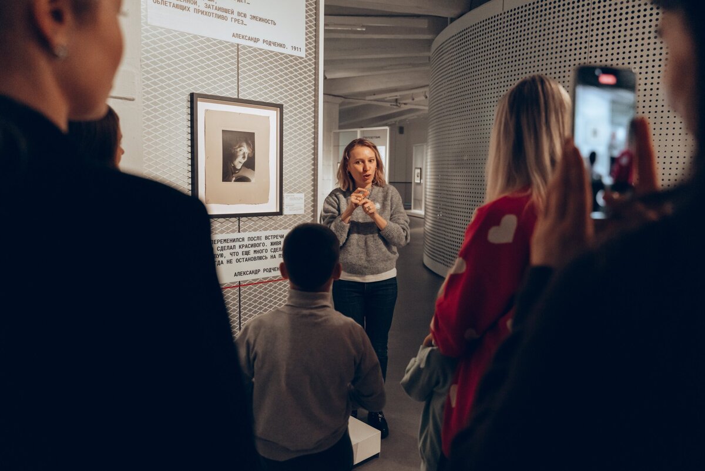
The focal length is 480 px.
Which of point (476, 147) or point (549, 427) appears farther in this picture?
point (476, 147)

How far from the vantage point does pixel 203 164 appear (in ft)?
8.59

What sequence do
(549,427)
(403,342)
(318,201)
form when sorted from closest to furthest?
(549,427), (318,201), (403,342)

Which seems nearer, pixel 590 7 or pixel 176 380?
pixel 176 380

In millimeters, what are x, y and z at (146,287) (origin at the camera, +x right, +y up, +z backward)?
(-229, -58, -539)

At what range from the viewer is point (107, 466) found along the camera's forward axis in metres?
0.53

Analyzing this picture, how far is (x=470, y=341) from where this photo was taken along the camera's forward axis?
1394mm

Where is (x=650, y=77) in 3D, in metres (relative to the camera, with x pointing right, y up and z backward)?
(3.12, 1.66, -5.08)

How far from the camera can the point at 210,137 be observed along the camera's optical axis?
2.62 meters

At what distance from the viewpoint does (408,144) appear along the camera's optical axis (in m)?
23.5

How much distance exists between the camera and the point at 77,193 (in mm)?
514

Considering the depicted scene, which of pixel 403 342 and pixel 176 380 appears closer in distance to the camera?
pixel 176 380

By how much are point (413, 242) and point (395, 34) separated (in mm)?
5440

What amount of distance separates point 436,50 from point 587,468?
8.87 metres

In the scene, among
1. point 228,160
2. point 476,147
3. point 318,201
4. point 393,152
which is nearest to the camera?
point 228,160

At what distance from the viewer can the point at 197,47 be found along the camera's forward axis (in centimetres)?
254

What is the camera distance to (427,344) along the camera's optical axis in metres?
1.59

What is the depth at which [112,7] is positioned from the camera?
61cm

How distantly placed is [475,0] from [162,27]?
7.26 metres

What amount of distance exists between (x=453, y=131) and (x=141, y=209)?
7.49 meters

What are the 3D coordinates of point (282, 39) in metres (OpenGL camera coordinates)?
(-0.41, 1.15, -2.85)

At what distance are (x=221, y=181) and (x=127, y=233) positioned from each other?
225cm

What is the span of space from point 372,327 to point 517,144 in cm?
209
